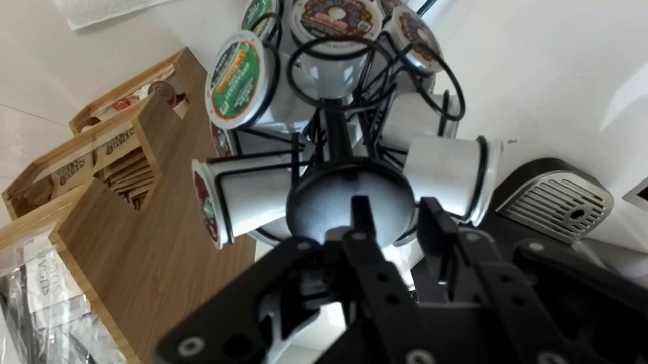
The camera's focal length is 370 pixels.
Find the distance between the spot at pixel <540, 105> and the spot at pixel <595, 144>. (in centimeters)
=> 14.0 centimeters
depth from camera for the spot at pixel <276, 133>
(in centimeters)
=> 19.9 centimeters
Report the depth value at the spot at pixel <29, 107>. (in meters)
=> 0.491 meters
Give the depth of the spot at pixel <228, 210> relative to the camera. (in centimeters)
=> 18.8 centimeters
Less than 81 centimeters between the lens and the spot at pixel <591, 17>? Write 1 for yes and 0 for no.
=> 1
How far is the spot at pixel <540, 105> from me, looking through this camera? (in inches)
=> 21.5 inches
